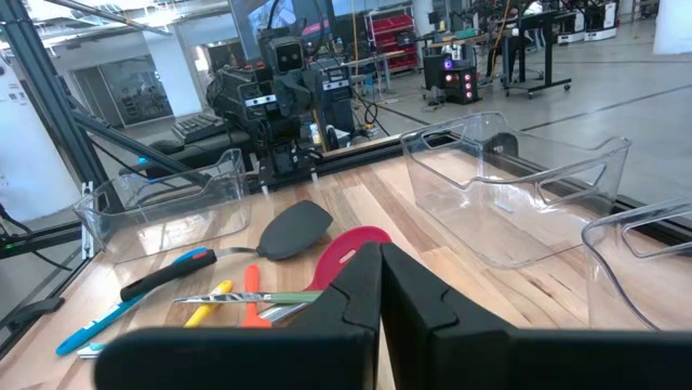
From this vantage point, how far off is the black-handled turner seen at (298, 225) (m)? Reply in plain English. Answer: I'd say 0.510 m.
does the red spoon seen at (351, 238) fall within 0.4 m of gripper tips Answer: Yes
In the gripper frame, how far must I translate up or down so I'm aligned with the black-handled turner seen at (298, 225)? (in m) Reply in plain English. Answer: Go 0.164 m down.
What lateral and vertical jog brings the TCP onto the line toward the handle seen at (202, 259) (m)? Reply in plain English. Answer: Shift it 0.201 m left and 0.185 m down.
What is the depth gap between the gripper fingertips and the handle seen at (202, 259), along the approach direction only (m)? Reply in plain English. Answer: 0.307 m from the fingertips.
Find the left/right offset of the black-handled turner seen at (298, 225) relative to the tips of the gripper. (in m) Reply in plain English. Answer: My estimate is 0.081 m left.
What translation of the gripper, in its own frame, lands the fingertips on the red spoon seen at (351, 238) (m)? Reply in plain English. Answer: Shift 0.005 m left, 0.133 m down and 0.266 m forward.
